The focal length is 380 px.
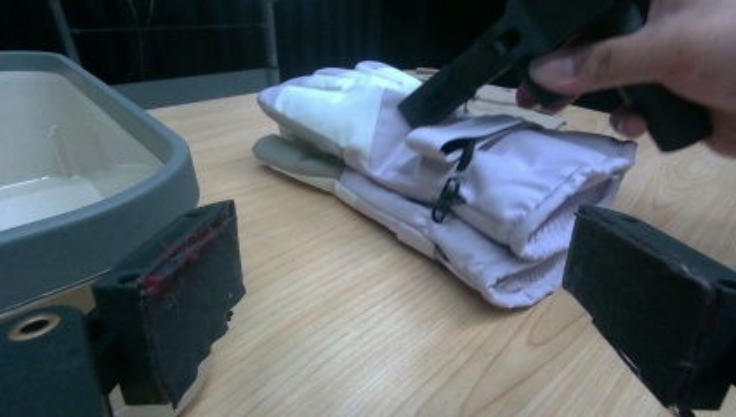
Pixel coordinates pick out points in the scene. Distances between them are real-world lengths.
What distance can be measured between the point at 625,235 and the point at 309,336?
0.129 m

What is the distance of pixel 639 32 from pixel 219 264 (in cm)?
19.5

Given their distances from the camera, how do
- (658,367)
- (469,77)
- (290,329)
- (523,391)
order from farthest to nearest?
1. (469,77)
2. (290,329)
3. (523,391)
4. (658,367)

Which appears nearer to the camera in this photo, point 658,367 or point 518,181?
point 658,367

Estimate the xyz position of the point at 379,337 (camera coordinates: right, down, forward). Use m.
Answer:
(0.005, 0.057, 0.166)

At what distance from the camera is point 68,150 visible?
0.267m

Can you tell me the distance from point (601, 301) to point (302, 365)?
0.113 metres

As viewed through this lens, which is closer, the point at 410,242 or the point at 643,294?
the point at 643,294

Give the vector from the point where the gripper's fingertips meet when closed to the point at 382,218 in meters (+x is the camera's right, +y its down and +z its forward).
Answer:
(-0.001, -0.002, 0.120)

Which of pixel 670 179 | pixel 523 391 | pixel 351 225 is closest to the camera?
pixel 523 391

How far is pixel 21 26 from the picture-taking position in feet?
3.548

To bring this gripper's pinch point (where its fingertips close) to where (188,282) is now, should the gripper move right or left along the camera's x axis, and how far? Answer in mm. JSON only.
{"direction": "left", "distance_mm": 43}

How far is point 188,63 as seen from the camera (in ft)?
4.676

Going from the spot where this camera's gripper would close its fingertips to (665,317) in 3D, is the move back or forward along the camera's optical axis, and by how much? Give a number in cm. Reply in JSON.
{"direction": "back", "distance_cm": 4.7}

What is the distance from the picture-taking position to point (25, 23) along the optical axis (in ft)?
3.553

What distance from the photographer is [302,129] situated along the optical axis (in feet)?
0.851

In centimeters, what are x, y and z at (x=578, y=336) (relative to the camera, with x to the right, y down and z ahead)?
(9.5, 5.8, 16.9)

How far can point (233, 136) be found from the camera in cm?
37.8

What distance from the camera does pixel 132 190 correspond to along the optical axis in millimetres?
84

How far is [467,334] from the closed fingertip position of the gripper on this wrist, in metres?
0.082

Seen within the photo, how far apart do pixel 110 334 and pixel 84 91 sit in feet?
0.708

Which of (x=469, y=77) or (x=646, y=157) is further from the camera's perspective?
(x=646, y=157)

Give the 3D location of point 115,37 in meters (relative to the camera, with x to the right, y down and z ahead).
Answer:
(-0.842, -0.571, 1.245)

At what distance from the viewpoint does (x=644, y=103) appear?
0.185 metres

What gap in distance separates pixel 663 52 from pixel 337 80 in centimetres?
18.0

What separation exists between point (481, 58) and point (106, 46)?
58.41 inches

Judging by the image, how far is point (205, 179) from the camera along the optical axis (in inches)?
11.59
